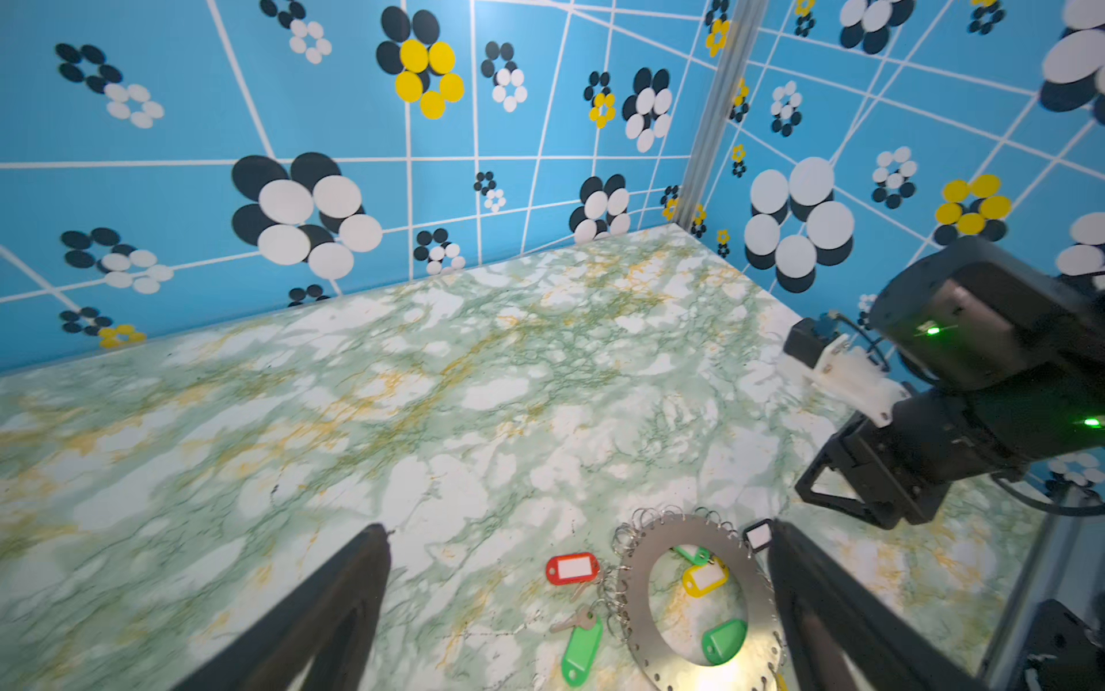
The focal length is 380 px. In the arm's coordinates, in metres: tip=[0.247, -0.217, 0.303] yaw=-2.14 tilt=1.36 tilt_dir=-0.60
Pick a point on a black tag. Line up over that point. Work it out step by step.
Black tag: at (758, 534)
Where the gripper would land: below the image
Offset right in the image ≈ 0.237 m
Offset up in the image ≈ 0.135 m
Image right, in the arm's axes = (cos(yaw), sin(yaw)) = (cos(-2.14), sin(-2.14)) = (-0.539, -0.842)
Image up, in the arm's axes = (-sin(yaw), cos(yaw)) = (0.842, -0.539)
Move = offset right × image right + offset up × image up = 0.237 × (-0.539, -0.842) + 0.135 × (0.842, -0.539) = (-0.014, -0.272) m
Goal = tip + move = (0.247, -0.217) + (-0.014, -0.272) = (0.233, -0.489) m
Length of the move = √((-0.014)² + (-0.272)²) = 0.272 m
Lined up to begin with (within 0.02 m)? 0.272 ≥ 0.02, so no
